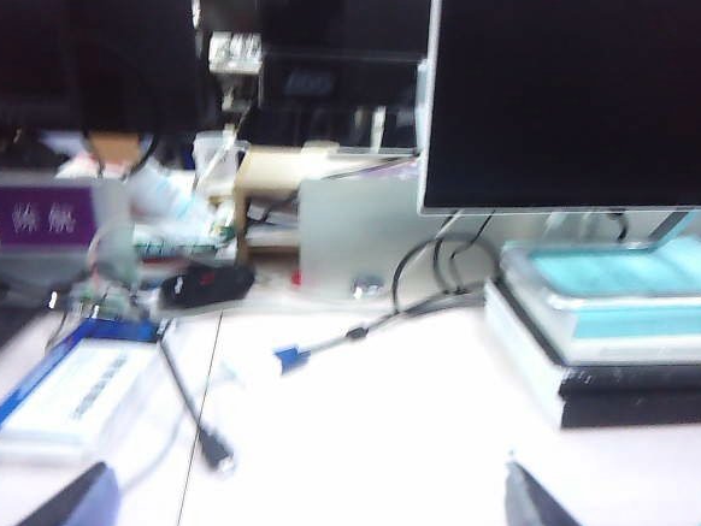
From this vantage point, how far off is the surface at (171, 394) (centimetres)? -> It's about 51.7 cm away.
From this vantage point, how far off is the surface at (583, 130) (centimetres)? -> It's about 48.7 cm away.
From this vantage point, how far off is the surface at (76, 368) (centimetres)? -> It's about 51.2 cm away.
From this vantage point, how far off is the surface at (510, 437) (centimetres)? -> It's about 47.9 cm away.
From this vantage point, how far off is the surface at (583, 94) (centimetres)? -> It's about 47.2 cm away.
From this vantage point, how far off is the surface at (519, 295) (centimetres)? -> It's about 58.8 cm away.
